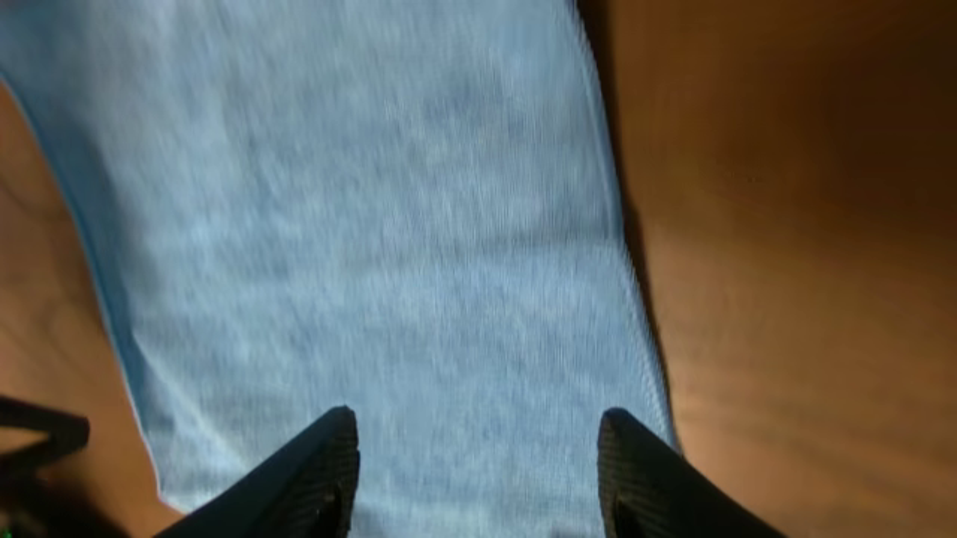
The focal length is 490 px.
the cloth at pixel (331, 157) lateral offset from jaws - 5.7 cm to the left
forward gap from the gripper tips along the approach axis to the cloth at pixel (331, 157) - 12.0 cm
